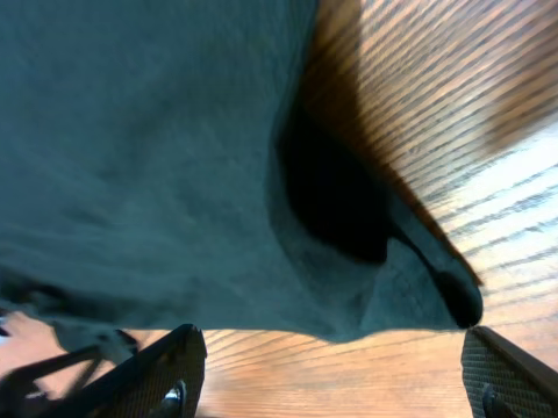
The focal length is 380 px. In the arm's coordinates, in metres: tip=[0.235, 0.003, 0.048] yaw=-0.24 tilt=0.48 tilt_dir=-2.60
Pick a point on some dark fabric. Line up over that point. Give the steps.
Dark fabric: at (171, 208)
Going straight down, the gripper lands at: (389, 202)
Offset right in the picture ≈ -0.099 m
Offset up in the picture ≈ -0.032 m
Picture right, in the arm's axes = (cos(yaw), sin(yaw)) = (cos(-0.24), sin(-0.24)) = (0.971, -0.238)
Picture up, in the arm's axes = (-sin(yaw), cos(yaw)) = (0.238, 0.971)
Move = offset right × picture right + offset up × picture up = -0.099 × (0.971, -0.238) + (-0.032) × (0.238, 0.971) = (-0.104, -0.008) m
Goal = tip + move = (0.235, 0.003) + (-0.104, -0.008) = (0.131, -0.005) m
Length of the move = √((-0.104)² + (-0.008)²) = 0.104 m
Lined up already (within 0.02 m)? 0.104 ≥ 0.02, so no
